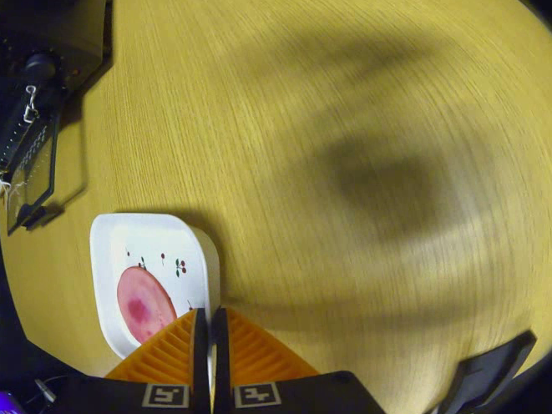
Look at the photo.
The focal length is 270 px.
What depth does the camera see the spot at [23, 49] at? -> 0.123 m
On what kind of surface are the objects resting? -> A light wood-grain tabletop
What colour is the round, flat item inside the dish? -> Pink
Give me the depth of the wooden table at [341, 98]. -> 0.141 m
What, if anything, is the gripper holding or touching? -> The gripper appears to be grasping the rim of a white dish.
